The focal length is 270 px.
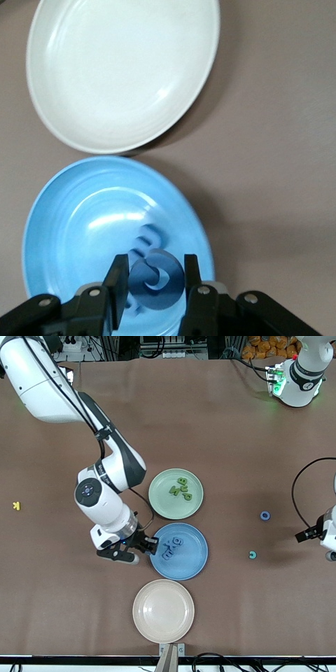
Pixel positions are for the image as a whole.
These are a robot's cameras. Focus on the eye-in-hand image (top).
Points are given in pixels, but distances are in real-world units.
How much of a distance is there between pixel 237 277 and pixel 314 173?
10.3 cm

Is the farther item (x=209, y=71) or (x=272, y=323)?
(x=209, y=71)

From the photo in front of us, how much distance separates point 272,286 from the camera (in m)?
0.211

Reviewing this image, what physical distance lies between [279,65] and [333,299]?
182mm

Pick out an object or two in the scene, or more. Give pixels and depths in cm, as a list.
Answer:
- blue letter (157, 281): 14.3 cm

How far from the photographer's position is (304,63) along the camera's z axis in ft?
0.671

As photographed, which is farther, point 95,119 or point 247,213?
point 95,119

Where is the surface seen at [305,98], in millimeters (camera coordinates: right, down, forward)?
(105, -53, 204)

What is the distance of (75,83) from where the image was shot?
0.923ft

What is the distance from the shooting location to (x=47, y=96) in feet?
0.915

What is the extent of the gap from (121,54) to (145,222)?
6.41 inches

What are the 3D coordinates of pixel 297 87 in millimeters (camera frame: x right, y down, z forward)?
(100, -62, 206)

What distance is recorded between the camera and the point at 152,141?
253 millimetres

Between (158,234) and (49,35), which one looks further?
(49,35)

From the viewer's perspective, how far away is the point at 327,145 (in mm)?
198

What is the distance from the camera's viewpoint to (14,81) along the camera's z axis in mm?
323

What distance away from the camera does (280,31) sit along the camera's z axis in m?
0.211

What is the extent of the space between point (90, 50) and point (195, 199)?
18.4 cm
